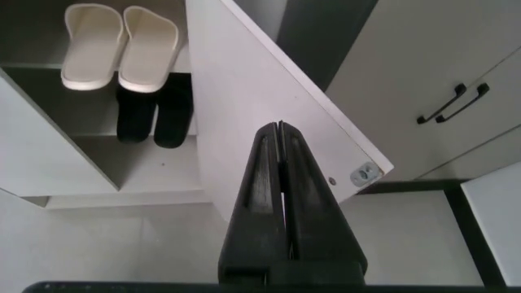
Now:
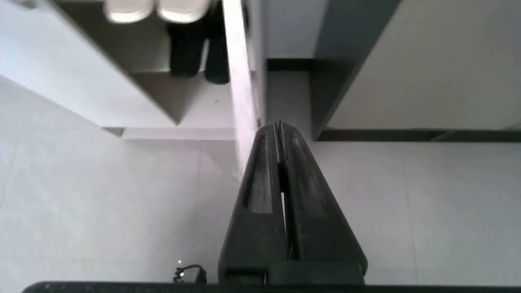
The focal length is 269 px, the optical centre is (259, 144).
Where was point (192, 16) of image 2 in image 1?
[151, 87]
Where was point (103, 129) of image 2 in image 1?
[23, 199]
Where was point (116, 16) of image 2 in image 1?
[71, 84]
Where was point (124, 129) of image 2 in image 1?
[49, 198]
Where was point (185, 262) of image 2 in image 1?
out of view
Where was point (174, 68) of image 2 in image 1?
[121, 133]
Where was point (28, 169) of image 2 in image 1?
out of view
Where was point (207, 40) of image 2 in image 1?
[157, 107]
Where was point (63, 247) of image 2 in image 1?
out of view
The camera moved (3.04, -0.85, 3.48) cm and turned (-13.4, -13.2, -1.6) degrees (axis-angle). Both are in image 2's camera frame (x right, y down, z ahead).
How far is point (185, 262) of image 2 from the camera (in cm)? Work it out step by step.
Same point in image 1: out of view, so can't triangulate
Depth ~ 92.2 cm
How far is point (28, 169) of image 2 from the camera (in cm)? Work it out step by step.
Same point in image 1: out of view, so can't triangulate
Depth ~ 100.5 cm
